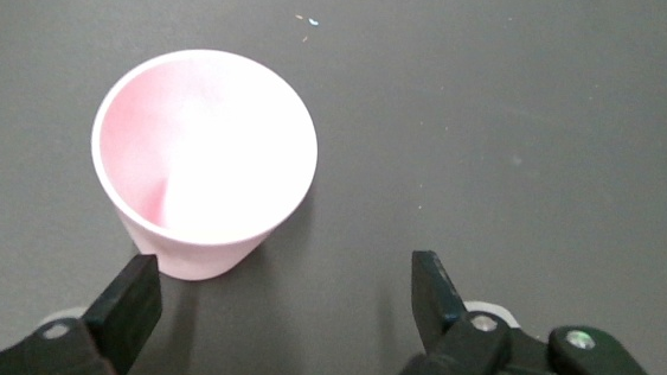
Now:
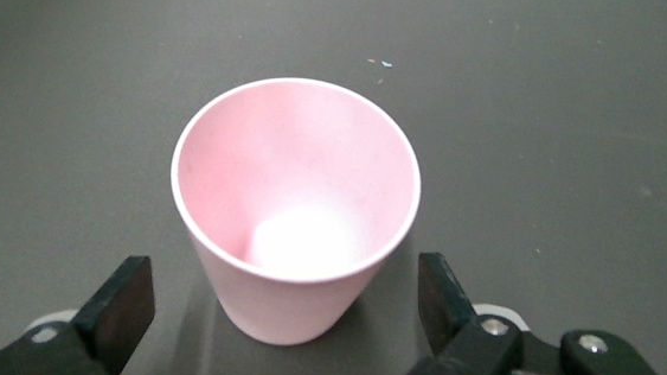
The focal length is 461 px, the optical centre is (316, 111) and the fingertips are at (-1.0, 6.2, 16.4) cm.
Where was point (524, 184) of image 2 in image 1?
[419, 148]
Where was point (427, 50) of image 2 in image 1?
[353, 11]
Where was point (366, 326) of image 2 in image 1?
[266, 265]
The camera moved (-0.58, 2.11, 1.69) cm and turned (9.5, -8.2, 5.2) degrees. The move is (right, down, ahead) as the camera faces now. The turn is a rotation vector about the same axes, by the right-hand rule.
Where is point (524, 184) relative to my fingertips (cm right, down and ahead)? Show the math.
Match in image 1: (419, 148)
Lens distortion: small
With the camera's turn undone = (419, 148) rotated by (-9.5, 8.2, -5.2) degrees = (502, 217)
Disparity in y = 217 - 184 = 33 px
Pixels from centre = 217 - 111 = 106 px
Depth = (focal length * move down - pixels from centre * move ahead) / disparity = (461 * 2.11 - 106 * 1.69) / 33 = (972.71 - 179.14) / 33 = 793.57 / 33 = 24.0 cm
Right of the camera = (x - centre x) * depth / focal length = (524 - 316) * 24.0 / 461 = 10.8 cm
Down from the camera = (y - centre y) * depth / focal length = (184 - 111) * 24.0 / 461 = 3.8 cm
From the fingertips = (right, down, depth) - fingertips = (10.8, 3.8, 24.0) - (-1.0, 6.2, 16.4) = (11.8, -2.4, 7.6) cm
Between the fingers? no
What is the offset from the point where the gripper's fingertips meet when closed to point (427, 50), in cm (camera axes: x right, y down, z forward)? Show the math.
Match in image 1: (353, 11)
Lens distortion: small
With the camera's turn undone = (353, 11) rotated by (-9.5, 8.2, -5.2) degrees = (413, 82)
Disparity in y = 82 - 50 = 32 px
Pixels from centre = 82 - 111 = -29 px
Depth = (focal length * move down - pixels from centre * move ahead) / disparity = (461 * 2.11 - (-29) * 1.69) / 32 = (972.71 - (-49.01)) / 32 = 1021.72 / 32 = 31.9 cm
Right of the camera = (x - centre x) * depth / focal length = (427 - 316) * 31.9 / 461 = 7.7 cm
Down from the camera = (y - centre y) * depth / focal length = (50 - 111) * 31.9 / 461 = -4.2 cm
From the fingertips = (right, down, depth) - fingertips = (7.7, -4.2, 31.9) - (-1.0, 6.2, 16.4) = (8.7, -10.4, 15.5) cm
Between the fingers? no
